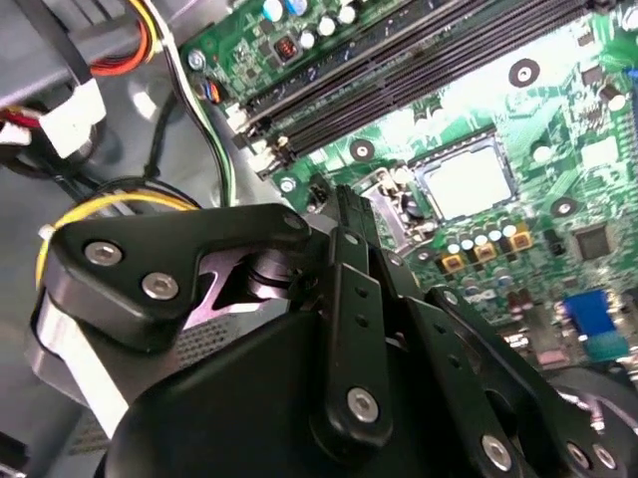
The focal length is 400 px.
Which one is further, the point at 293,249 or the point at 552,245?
the point at 552,245

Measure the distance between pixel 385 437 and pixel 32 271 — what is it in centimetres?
20.2

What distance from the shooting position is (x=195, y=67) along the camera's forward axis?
0.173 m

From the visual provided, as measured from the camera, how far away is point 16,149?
15.0 cm

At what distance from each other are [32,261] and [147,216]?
5.99 inches

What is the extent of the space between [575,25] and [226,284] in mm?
159

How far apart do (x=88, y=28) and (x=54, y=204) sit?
0.386 ft

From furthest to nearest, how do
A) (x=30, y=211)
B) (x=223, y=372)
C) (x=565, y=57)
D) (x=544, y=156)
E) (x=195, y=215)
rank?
(x=30, y=211) → (x=544, y=156) → (x=565, y=57) → (x=195, y=215) → (x=223, y=372)

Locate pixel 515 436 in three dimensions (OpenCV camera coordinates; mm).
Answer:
(47, 47, 92)

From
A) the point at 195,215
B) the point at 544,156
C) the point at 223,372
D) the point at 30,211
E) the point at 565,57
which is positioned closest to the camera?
the point at 223,372

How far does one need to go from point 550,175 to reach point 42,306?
20.4cm

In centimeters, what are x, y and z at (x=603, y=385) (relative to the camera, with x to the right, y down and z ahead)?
(13.4, 7.0, 18.3)

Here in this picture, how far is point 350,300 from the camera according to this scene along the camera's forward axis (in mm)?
88

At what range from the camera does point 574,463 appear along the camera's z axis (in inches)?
3.03

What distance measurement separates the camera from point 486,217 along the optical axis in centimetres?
20.6

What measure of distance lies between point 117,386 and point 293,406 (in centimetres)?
2.9

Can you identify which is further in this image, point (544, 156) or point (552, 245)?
point (552, 245)

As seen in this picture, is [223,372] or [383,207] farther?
[383,207]

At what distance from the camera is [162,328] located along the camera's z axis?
2.70 inches

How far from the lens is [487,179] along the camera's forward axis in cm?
18.7

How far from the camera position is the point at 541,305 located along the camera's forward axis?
23.9 centimetres

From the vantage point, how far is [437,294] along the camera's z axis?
12.3 cm

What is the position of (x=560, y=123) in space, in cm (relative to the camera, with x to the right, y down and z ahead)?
(10.7, -5.0, 17.2)
